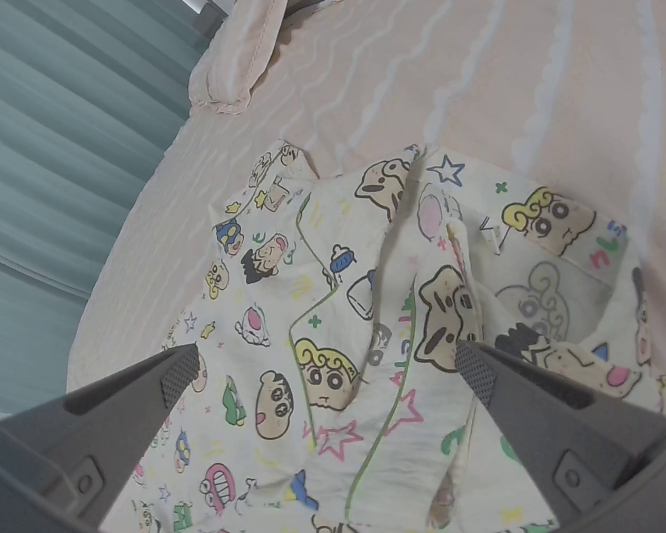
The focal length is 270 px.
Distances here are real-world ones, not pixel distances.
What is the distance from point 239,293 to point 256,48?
0.55 m

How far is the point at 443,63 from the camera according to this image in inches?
7.98

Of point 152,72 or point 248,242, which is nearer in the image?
point 248,242

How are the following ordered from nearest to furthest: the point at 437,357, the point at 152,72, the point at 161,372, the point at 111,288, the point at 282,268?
the point at 161,372, the point at 437,357, the point at 282,268, the point at 111,288, the point at 152,72

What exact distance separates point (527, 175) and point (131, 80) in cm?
163.6

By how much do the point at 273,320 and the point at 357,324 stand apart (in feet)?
0.25

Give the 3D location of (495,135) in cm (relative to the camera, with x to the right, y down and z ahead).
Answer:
(11.3, -8.5, 15.7)

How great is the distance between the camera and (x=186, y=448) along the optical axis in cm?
25.3

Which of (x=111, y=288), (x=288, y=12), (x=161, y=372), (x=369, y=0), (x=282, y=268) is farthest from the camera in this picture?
(x=111, y=288)

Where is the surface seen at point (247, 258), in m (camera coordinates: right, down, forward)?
(-0.087, -0.007, 0.271)

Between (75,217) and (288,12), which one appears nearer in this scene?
(288,12)

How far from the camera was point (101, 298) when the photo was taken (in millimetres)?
862

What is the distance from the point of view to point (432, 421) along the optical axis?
0.426ft

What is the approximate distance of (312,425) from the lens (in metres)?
0.16

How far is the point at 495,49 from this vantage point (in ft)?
0.57

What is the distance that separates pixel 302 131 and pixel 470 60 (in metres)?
0.21

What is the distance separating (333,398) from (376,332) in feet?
0.16

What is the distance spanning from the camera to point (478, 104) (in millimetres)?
171

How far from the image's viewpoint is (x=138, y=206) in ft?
3.10

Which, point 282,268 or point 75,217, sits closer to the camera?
point 282,268

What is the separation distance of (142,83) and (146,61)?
0.397ft

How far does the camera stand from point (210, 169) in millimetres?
475

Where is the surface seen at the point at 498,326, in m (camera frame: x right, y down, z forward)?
(0.081, 0.032, 0.125)
